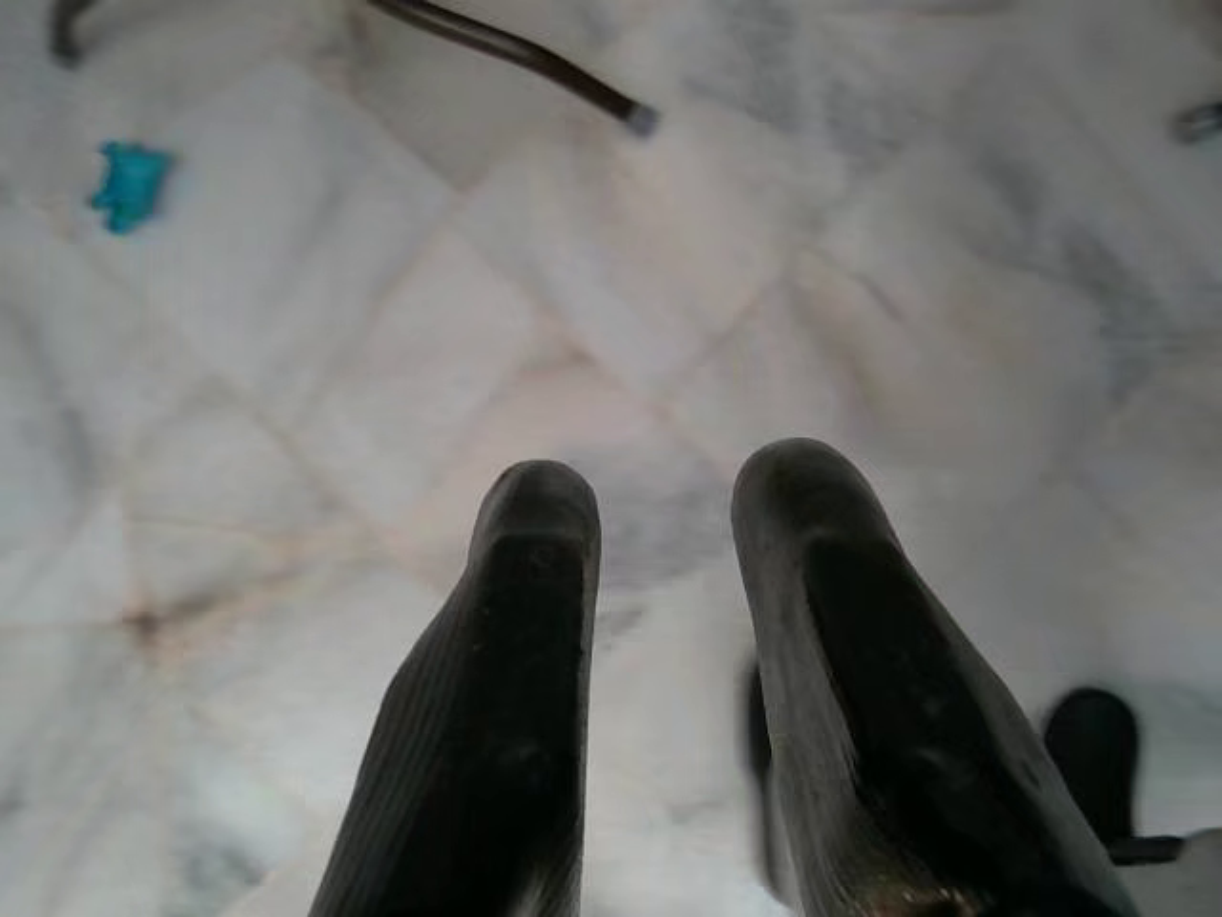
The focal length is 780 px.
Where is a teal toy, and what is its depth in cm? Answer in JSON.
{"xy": [138, 170], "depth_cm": 80.9}
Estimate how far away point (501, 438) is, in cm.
71.6
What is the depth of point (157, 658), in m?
0.755
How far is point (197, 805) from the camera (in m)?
0.732
